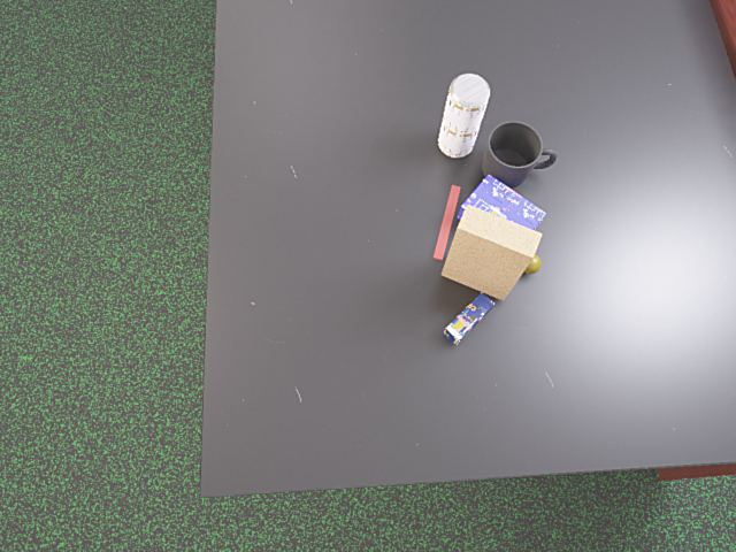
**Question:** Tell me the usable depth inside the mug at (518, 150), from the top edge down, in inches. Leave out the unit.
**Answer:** 2.5

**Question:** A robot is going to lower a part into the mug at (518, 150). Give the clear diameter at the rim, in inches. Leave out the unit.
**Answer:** 2.8

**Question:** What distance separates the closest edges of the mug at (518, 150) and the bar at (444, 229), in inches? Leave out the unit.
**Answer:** 1.7

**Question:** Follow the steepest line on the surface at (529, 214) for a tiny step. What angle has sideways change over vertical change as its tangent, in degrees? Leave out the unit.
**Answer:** 90

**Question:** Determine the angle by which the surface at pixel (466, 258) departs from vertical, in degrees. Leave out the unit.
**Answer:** 0

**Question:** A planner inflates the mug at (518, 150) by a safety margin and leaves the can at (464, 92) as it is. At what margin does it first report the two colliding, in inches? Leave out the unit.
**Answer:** 0.8

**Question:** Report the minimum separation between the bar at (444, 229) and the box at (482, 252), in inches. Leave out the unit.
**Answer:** 0.3

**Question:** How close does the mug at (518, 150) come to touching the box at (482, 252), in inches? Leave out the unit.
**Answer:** 5.0

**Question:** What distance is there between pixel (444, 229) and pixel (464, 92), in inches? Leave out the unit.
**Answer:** 7.5

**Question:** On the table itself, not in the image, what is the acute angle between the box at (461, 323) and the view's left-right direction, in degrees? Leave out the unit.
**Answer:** 45

